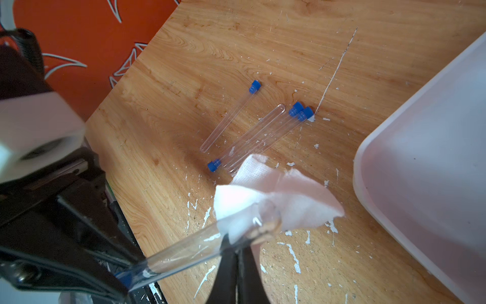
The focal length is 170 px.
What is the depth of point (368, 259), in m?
0.192
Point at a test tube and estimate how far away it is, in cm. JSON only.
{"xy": [243, 100], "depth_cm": 33.2}
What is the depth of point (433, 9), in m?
0.256
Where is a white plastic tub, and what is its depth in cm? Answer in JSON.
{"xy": [419, 177], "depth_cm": 19.6}
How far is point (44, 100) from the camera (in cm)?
8.2
